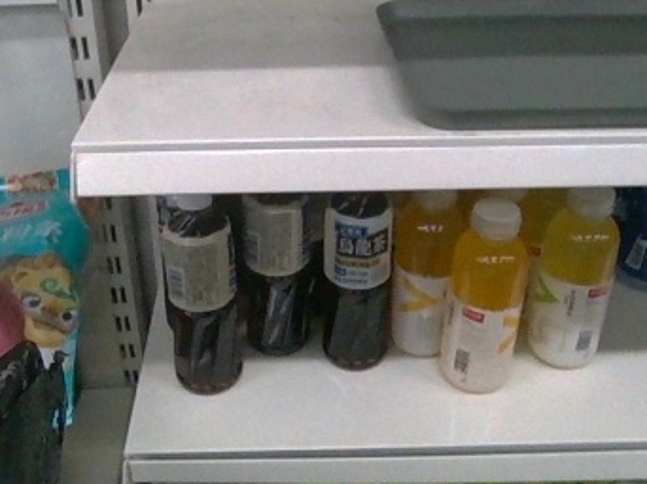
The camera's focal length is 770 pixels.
Query: How much more distant from the viewpoint is the spot at pixel (167, 437) than the spot at pixel (453, 123)? Answer in inches. Reply in plain English.
Result: Subtracting the depth of the spot at pixel (453, 123) from that of the spot at pixel (167, 437) gives 6.9 in.
Query: How much more distant from the viewpoint is the spot at pixel (78, 99) than the spot at pixel (207, 38)? Answer in inches. Reply in plain English.
Result: Subtracting the depth of the spot at pixel (207, 38) from that of the spot at pixel (78, 99) gives 6.3 in.
Query: From the camera, how far is the spot at pixel (341, 354)? Answer in inches. Reply in plain English.
Result: The distance from the camera to the spot at pixel (341, 354) is 29.1 in.
Query: how far the spot at pixel (517, 390) from the spot at pixel (341, 354)
Answer in inches. Reply in plain English.
Result: The real-world distance between the spot at pixel (517, 390) and the spot at pixel (341, 354) is approximately 6.5 in.
Query: From this vantage point, how far off is the spot at pixel (517, 390)? Answer in inches. Reply in plain English.
Result: The spot at pixel (517, 390) has a depth from the camera of 28.7 in.
Query: From this vantage point, how far off is the spot at pixel (260, 380)? Answer in inches. Reply in plain English.
Result: Along the camera's viewing axis, the spot at pixel (260, 380) is 28.8 in out.
Query: How far is it from the spot at pixel (453, 123) over to the spot at pixel (78, 99)? Answer in inches. Reply in plain English.
Result: Measured in 3D, the distance from the spot at pixel (453, 123) to the spot at pixel (78, 99) is 19.4 in.
